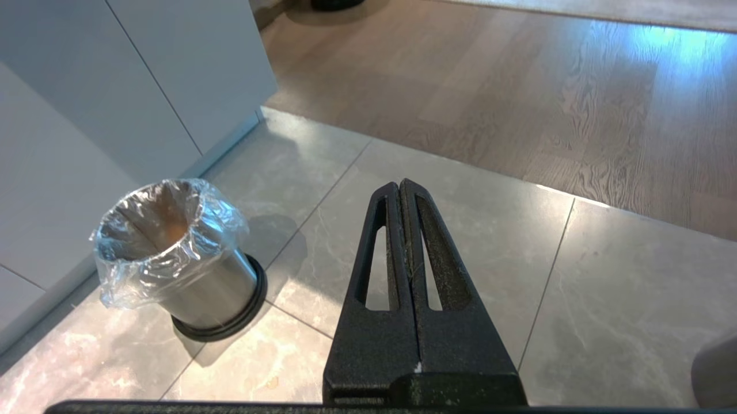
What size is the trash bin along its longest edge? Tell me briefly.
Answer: Approximately 34.5 cm.
